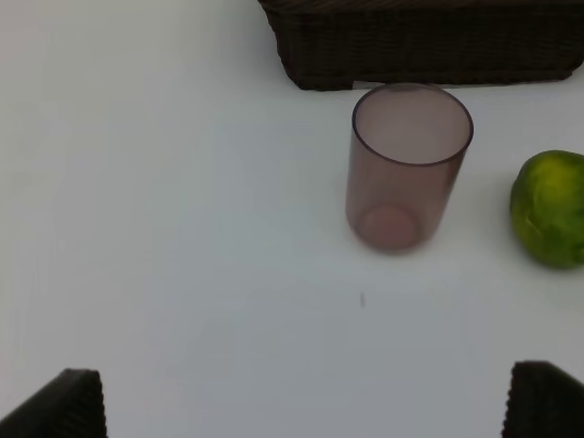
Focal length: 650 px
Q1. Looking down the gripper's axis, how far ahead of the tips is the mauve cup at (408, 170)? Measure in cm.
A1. around 23.9 centimetres

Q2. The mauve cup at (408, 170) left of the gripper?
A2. nope

